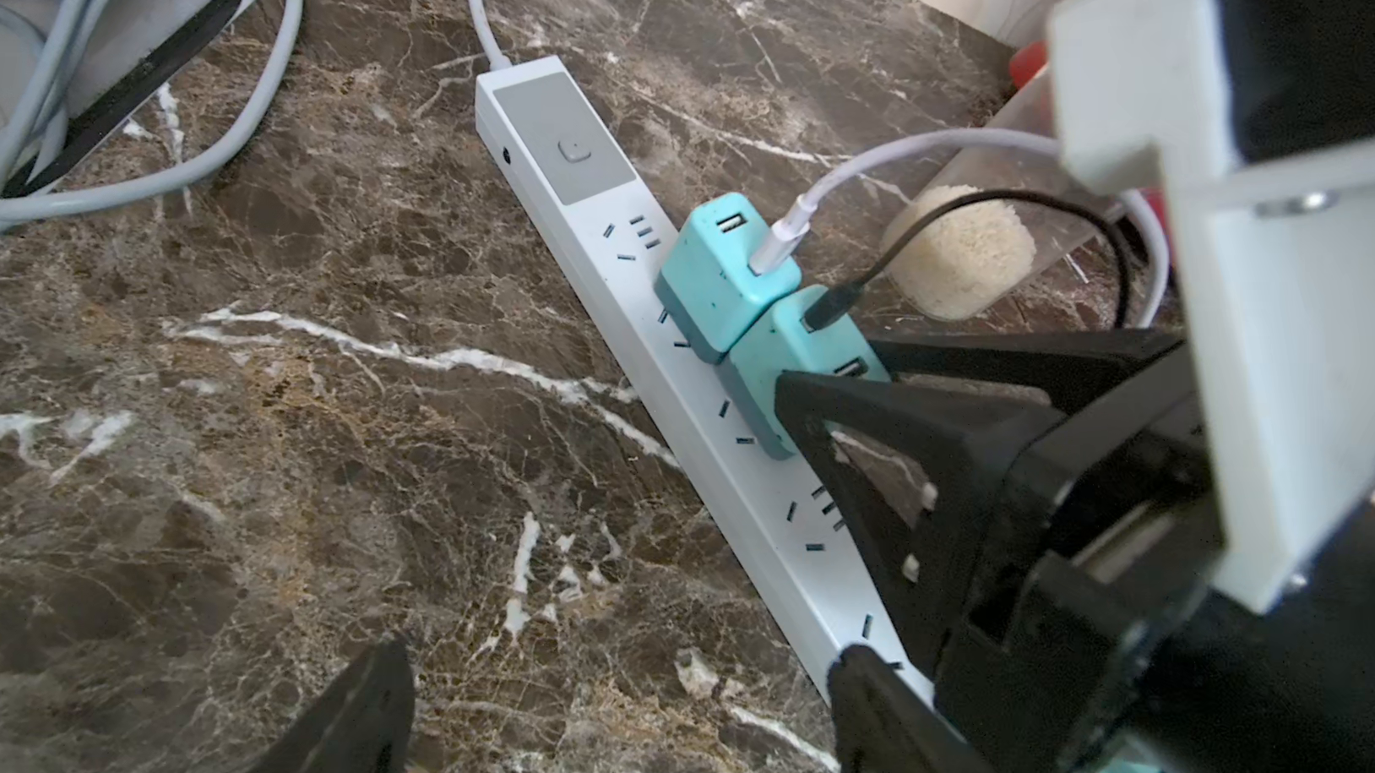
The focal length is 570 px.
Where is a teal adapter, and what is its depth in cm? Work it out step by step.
Position in the image: (714, 295)
Edges: (672, 318), (767, 228)
Span in pixels = sqrt((767 - 672)^2 + (318 - 228)^2) = 131 px
Real span: about 4.6 cm
Distance from the camera = focal length * real span / span in pixels = 570 * 4.6 / 131 = 20.0 cm
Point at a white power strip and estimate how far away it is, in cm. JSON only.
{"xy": [607, 231], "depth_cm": 23.6}
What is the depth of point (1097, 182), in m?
0.09
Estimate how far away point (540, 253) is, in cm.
26.2
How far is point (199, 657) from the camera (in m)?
0.17
